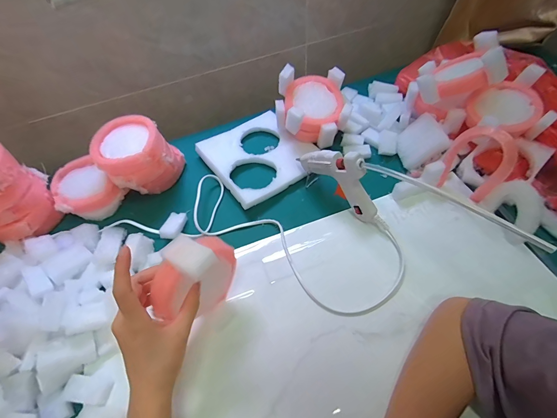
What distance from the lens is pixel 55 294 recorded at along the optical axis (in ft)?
1.216

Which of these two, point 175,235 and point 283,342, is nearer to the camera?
point 283,342

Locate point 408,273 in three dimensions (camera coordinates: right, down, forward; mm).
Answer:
(179, 89, 407)

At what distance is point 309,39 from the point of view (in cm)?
68.8

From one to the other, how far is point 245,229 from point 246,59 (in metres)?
0.414

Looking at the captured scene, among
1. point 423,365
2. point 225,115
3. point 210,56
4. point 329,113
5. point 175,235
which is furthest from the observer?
point 225,115

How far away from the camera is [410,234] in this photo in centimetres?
43.2

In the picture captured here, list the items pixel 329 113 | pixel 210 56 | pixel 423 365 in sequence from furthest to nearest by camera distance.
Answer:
pixel 210 56 → pixel 329 113 → pixel 423 365

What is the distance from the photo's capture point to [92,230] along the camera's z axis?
1.500 feet

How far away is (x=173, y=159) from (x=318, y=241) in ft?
0.901

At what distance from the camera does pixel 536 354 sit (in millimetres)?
243

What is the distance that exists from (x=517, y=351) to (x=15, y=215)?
62.6 centimetres

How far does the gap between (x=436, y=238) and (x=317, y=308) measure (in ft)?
0.668

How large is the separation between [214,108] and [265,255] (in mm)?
462

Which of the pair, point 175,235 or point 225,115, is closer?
point 175,235

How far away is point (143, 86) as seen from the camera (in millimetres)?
640

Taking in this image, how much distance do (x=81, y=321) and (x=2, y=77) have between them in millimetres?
482

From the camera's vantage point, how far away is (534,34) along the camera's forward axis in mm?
668

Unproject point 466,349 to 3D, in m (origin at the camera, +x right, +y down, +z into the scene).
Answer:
(0.187, 0.140, 0.295)

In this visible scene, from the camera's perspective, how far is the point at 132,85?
0.631m

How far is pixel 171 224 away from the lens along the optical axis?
45.5cm

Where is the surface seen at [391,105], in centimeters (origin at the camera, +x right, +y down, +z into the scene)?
(21.6, -19.7, 56.4)

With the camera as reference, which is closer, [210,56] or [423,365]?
[423,365]
